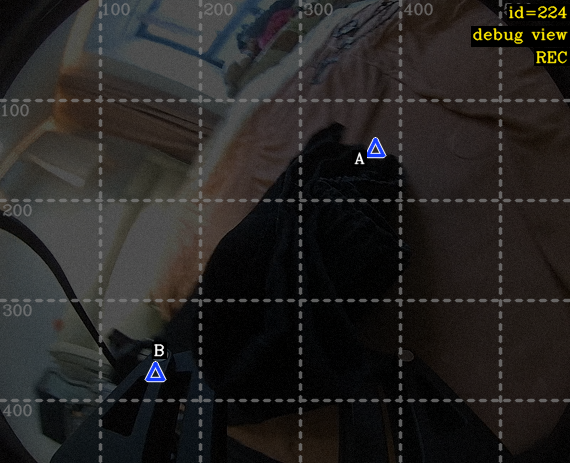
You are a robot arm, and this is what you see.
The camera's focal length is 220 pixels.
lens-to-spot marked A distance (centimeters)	22.4
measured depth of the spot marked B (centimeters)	6.1
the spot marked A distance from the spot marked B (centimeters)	26.5
